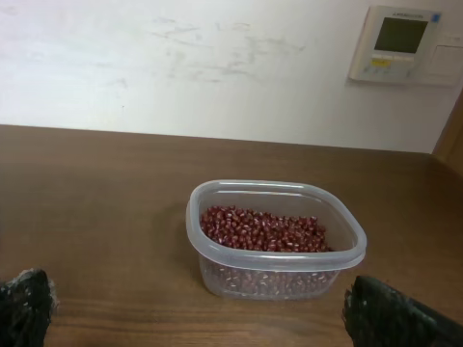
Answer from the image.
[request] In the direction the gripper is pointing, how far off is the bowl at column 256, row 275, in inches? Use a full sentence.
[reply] The bowl at column 256, row 275 lies ahead of the gripper tips, along the gripper axis, by 5.3 inches.
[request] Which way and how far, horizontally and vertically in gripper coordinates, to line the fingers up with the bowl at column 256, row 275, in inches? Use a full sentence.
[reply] In gripper coordinates, pointing the fingers straight at the bowl at column 256, row 275 calls for a shift of 1.7 inches to the right and 4.6 inches down.
